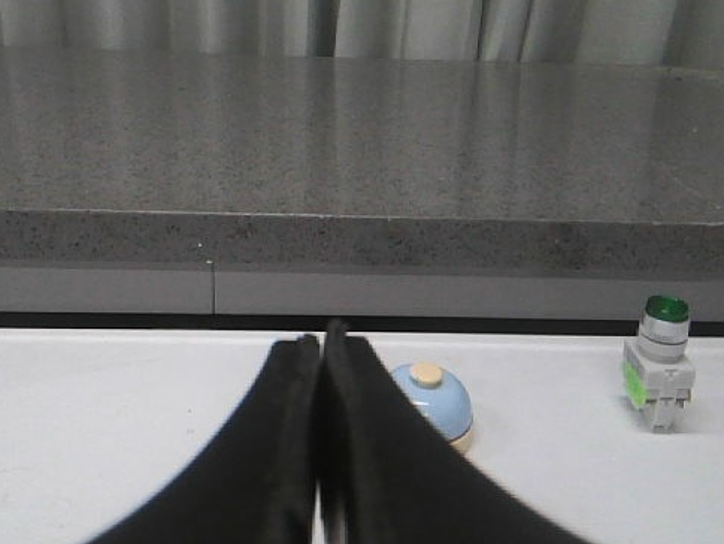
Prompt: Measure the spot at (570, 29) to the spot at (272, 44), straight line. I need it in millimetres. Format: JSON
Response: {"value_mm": 476}

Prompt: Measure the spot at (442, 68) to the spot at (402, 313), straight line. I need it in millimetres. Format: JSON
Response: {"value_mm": 574}

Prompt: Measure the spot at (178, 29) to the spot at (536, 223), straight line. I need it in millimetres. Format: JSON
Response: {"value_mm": 775}

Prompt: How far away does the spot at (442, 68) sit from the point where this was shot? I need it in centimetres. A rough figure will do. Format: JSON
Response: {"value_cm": 104}

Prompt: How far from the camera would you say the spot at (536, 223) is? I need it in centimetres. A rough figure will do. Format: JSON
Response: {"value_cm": 53}

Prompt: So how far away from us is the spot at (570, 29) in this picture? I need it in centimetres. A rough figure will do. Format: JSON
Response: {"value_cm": 117}

